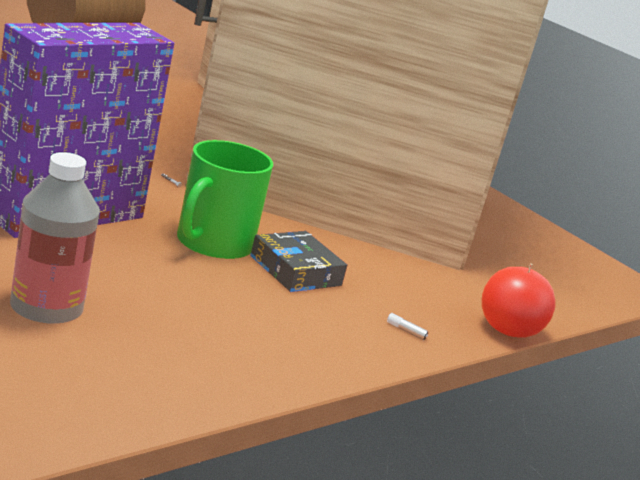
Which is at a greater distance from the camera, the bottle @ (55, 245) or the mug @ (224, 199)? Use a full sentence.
From the camera's viewpoint, the farther of the bottle @ (55, 245) and the mug @ (224, 199) is the mug.
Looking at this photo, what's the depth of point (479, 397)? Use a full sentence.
The camera is separated from point (479, 397) by 2276 millimeters.
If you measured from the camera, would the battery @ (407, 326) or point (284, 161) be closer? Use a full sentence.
For the battery @ (407, 326) versus point (284, 161), closer to the camera is the battery @ (407, 326).
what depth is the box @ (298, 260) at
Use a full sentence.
In this image, the depth of the box @ (298, 260) is roughly 1176 millimeters.
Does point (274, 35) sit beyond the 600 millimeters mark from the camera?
yes
